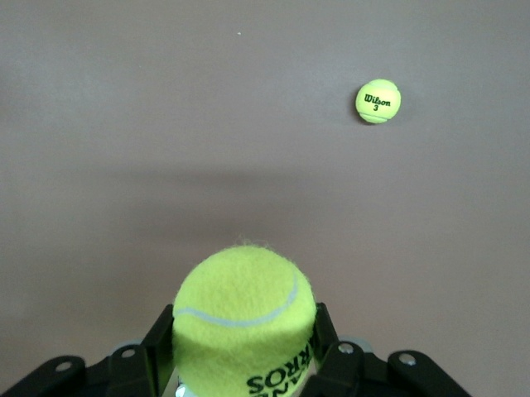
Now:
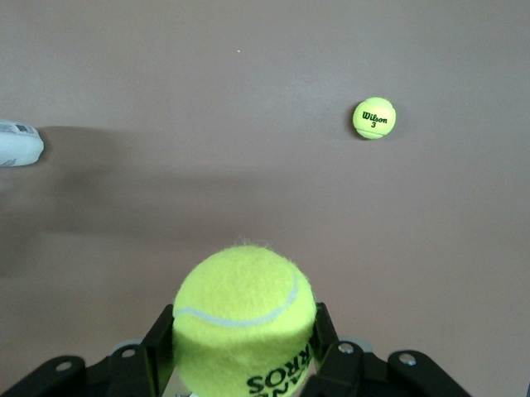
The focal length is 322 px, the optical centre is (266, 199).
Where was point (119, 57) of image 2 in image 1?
[122, 42]
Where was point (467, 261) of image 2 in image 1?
[479, 255]
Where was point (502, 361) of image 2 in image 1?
[517, 363]
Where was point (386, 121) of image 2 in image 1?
[389, 103]
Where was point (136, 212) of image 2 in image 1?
[138, 196]
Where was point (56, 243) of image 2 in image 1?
[64, 225]
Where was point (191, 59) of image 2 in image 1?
[192, 43]
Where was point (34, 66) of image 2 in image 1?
[42, 52]
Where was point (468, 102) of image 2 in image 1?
[483, 84]
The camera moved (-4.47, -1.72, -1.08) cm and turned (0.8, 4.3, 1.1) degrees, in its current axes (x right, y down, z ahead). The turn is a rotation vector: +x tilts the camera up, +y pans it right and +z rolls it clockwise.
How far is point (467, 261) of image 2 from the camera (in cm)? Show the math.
In image 1: (479, 255)
Lens distortion: small
With the camera's turn undone = (479, 255) rotated by (-0.8, -4.3, -1.1) degrees = (447, 253)
Shift in x = 447 - 467 = -20 px
Pixels from centre = 447 - 266 = 181 px
Depth = (focal length * move right - pixels from centre * move ahead) / shift = (322 * (-4.47) - 181 * (-1.08)) / (-20) = (-1439.34 - (-195.48)) / (-20) = -1243.86 / (-20) = 62.2 cm
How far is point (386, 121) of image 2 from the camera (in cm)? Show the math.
In image 1: (389, 103)
Lens distortion: small
With the camera's turn undone = (389, 103) rotated by (-0.8, -4.3, -1.1) degrees = (360, 108)
Shift in x = 360 - 386 = -26 px
Pixels from centre = 360 - 266 = 94 px
Depth = (focal length * move right - pixels from centre * move ahead) / shift = (322 * (-4.47) - 94 * (-1.08)) / (-26) = (-1439.34 - (-101.52)) / (-26) = -1337.82 / (-26) = 51.5 cm
